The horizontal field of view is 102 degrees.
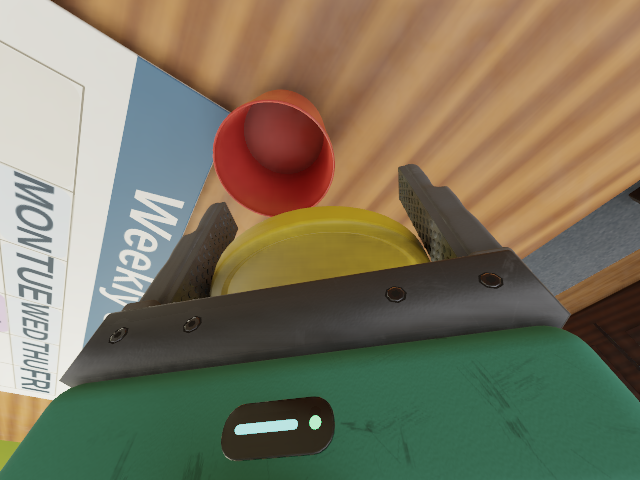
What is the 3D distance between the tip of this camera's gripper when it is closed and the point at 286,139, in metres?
0.16

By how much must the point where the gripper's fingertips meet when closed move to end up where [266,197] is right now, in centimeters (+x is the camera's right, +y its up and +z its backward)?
(-4.9, 1.9, -10.8)

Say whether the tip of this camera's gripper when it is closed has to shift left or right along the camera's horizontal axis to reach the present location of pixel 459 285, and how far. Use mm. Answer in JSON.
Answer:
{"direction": "right", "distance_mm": 36}

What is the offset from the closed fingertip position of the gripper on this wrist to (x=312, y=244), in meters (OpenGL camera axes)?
(0.002, -0.025, 0.052)

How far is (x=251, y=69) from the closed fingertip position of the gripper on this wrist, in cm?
17.5

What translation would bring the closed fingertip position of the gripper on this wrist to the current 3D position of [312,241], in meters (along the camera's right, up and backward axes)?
(0.002, -0.024, 0.053)

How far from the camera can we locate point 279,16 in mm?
221

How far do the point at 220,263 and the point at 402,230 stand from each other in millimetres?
72

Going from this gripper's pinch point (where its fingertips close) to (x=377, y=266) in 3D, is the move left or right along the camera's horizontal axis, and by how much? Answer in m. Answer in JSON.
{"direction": "right", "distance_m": 0.029}

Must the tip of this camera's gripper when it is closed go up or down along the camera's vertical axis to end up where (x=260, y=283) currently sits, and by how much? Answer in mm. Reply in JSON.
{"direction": "down", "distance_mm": 42}

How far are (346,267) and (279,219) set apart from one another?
0.04 meters

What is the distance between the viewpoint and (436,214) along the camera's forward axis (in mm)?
100

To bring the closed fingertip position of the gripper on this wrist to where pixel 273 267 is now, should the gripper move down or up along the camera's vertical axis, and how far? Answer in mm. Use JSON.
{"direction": "down", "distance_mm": 35}

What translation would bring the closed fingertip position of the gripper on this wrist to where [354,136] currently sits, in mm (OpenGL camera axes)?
(42, 89, -132)

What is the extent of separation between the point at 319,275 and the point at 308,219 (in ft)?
0.10

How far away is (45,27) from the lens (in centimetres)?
21.4

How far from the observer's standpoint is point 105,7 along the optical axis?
21.5 cm

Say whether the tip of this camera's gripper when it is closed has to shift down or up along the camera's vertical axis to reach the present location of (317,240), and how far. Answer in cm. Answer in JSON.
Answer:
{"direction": "down", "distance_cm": 2.4}

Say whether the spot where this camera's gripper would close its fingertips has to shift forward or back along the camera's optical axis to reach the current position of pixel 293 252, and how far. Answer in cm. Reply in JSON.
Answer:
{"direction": "back", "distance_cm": 5.0}

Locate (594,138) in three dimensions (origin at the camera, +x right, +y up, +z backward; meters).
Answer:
(0.305, 0.113, -0.289)
